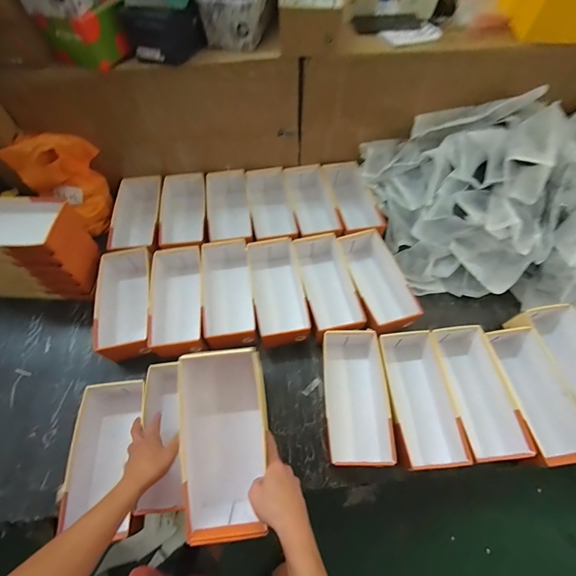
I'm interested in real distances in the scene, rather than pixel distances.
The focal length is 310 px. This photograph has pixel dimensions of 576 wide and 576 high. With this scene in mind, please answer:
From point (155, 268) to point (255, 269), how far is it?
10.93 inches

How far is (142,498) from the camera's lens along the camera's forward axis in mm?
615

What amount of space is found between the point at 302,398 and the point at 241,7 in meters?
0.90

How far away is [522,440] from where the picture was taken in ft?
2.09

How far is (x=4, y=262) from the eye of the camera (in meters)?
0.73

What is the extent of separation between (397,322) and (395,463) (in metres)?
0.30

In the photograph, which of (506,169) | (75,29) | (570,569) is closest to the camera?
(75,29)

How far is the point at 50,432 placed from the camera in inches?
28.12

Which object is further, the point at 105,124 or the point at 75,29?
the point at 105,124

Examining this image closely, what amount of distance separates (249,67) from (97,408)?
2.964 feet

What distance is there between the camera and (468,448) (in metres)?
0.62

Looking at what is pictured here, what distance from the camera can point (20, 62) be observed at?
766mm

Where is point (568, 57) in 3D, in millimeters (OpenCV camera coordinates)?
(800, -655, 883)

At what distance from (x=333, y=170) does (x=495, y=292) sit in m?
0.61

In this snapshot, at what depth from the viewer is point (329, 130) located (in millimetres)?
937

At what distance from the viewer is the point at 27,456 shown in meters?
0.69

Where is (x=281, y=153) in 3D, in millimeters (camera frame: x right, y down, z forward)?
(-23, -483, 1109)

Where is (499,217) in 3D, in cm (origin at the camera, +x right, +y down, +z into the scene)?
(52.4, -17.3, 76.7)

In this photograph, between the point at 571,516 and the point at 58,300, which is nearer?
the point at 58,300

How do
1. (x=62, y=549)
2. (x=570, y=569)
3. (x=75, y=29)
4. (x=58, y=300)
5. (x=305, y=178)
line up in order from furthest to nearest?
(x=570, y=569)
(x=305, y=178)
(x=58, y=300)
(x=75, y=29)
(x=62, y=549)

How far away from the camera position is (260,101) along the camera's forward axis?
0.92m

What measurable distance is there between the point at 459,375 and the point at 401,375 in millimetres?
150

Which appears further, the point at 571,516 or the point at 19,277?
the point at 571,516
